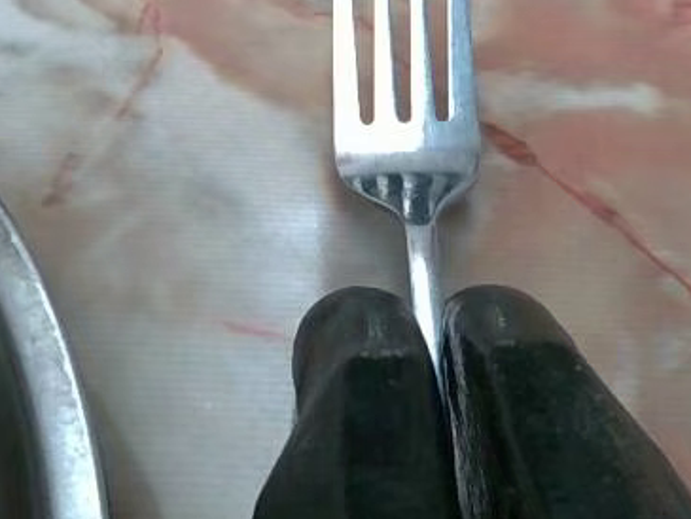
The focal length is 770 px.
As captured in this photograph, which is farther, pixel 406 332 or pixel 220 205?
pixel 220 205

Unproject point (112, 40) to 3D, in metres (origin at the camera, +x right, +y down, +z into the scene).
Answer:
(-0.047, -0.044, 0.157)

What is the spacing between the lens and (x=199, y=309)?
118 millimetres

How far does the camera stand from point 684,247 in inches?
5.30

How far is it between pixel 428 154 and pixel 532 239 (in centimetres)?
2.3

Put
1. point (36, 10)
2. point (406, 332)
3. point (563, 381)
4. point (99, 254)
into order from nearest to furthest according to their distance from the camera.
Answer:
point (563, 381) < point (406, 332) < point (99, 254) < point (36, 10)

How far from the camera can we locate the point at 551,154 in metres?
0.144

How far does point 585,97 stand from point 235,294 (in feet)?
0.269

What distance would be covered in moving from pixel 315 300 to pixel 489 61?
0.225 ft

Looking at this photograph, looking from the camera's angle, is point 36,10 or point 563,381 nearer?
point 563,381

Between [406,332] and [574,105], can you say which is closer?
[406,332]

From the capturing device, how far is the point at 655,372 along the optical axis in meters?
0.119

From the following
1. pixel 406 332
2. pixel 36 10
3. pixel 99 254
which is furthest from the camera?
pixel 36 10

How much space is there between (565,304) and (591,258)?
0.037ft

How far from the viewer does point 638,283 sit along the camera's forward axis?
0.424ft

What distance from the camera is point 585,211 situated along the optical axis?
13.7 centimetres

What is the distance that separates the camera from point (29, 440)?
89mm

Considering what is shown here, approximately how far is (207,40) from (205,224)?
1.90 inches

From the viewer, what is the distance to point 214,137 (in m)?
0.142

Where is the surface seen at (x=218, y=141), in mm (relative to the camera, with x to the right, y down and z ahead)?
(-23, -22, 141)

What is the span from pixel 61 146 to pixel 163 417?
5.9 cm

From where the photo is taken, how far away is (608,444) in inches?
2.52

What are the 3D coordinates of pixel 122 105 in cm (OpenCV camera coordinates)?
(-4.3, -2.9, 14.6)
